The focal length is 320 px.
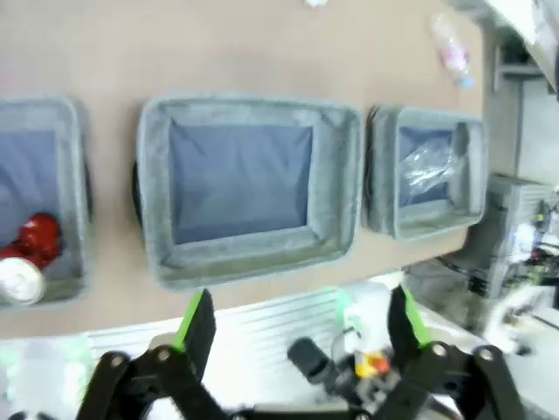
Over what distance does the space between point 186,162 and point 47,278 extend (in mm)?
240

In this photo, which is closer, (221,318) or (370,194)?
(370,194)

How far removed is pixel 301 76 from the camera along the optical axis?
0.432 metres

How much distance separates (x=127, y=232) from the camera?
1.235 ft

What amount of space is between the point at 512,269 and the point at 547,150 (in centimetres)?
179.6

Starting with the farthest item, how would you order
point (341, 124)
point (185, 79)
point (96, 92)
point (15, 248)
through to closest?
point (341, 124) → point (185, 79) → point (96, 92) → point (15, 248)

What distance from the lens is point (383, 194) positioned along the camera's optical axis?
49.6 centimetres

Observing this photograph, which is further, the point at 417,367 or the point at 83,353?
the point at 83,353

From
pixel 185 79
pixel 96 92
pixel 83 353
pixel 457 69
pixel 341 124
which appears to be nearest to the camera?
pixel 96 92

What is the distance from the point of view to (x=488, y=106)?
2202mm

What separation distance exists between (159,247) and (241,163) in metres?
0.154

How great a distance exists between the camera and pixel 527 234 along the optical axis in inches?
51.51

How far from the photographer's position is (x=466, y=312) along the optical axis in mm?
2844

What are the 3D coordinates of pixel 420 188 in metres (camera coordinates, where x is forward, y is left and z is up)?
(0.589, -0.275, 0.053)

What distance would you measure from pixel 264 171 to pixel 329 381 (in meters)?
0.718

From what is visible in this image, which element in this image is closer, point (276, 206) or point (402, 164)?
point (276, 206)

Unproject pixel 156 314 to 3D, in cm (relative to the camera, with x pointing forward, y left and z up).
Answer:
(42.2, 18.2, -14.4)

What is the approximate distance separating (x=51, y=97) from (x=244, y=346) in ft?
2.065

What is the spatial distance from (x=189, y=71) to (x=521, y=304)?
7.429 feet

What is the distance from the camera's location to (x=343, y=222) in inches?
18.20

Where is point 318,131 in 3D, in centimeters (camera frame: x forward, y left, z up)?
(45.6, -5.4, 12.3)

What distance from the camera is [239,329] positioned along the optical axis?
2.179 ft

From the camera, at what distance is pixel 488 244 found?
1.162 m
